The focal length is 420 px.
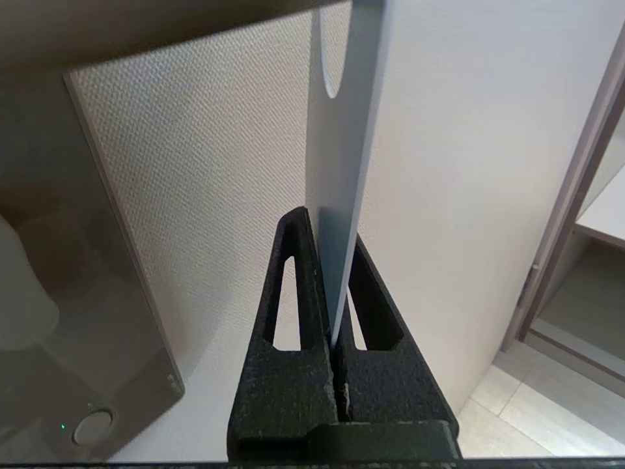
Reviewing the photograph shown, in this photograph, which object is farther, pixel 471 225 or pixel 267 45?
pixel 471 225

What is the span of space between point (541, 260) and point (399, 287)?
0.698 meters

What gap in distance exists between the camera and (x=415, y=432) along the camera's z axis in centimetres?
6.5

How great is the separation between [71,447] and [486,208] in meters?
0.487

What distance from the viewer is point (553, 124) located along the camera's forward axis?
61.4 cm

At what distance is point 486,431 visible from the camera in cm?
101.2

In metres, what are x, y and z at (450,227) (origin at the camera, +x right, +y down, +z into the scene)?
(0.141, -0.008, 0.453)

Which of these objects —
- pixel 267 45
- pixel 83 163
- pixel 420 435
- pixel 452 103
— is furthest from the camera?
pixel 452 103

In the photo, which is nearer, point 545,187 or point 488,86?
point 488,86

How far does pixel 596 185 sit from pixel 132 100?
101.7cm

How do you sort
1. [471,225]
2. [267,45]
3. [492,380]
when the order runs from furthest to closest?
[492,380] → [471,225] → [267,45]

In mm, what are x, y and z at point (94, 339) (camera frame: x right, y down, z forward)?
(-82, 39, 151)

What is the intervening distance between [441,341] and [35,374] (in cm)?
57.1

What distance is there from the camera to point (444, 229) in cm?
44.7

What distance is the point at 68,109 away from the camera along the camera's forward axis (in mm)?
114

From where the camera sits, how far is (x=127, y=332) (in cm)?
16.3

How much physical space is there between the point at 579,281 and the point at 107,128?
143.4cm

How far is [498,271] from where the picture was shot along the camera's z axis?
72.9 centimetres

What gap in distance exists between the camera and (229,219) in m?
0.203

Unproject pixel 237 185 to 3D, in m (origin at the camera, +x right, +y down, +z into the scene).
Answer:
(-0.036, -0.023, 0.198)

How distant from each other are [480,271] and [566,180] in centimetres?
35.6

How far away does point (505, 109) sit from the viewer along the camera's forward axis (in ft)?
1.452
